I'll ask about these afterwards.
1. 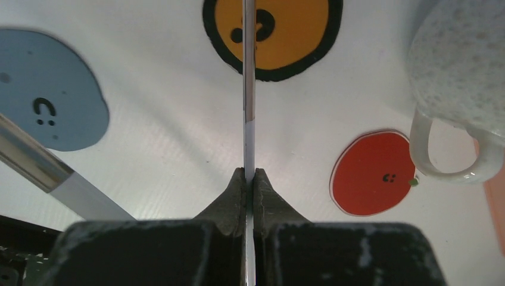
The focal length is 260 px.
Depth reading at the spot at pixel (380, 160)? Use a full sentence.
As far as I can tell, the spot at pixel (380, 160) is 0.222 metres from the camera.
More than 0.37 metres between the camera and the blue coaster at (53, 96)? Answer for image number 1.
No
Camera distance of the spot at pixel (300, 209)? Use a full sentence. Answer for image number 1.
The spot at pixel (300, 209) appears at a camera distance of 0.240 metres.
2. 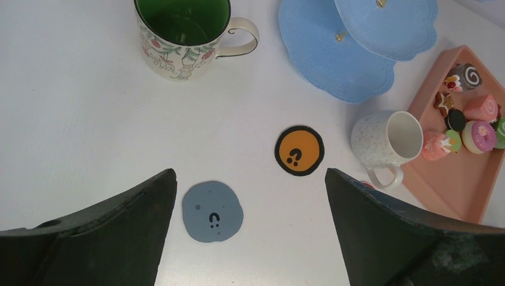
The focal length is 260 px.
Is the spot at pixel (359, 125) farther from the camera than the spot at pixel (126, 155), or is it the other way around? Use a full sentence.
In this photo, of the spot at pixel (359, 125) and the spot at pixel (126, 155), the more distant one is the spot at pixel (359, 125).
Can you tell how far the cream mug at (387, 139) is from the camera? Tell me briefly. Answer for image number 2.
The cream mug at (387, 139) sits 0.376 metres from the camera.
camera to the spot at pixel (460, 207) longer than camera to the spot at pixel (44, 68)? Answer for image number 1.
Yes
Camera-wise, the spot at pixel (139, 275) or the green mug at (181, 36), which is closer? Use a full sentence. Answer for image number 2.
Looking at the spot at pixel (139, 275) and the green mug at (181, 36), the camera sits closer to the spot at pixel (139, 275).
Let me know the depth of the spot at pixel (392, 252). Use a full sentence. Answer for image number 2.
The distance between the lens and the spot at pixel (392, 252) is 0.079 metres.
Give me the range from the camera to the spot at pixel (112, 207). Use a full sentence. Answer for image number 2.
In camera coordinates, the spot at pixel (112, 207) has a depth of 0.089 metres.
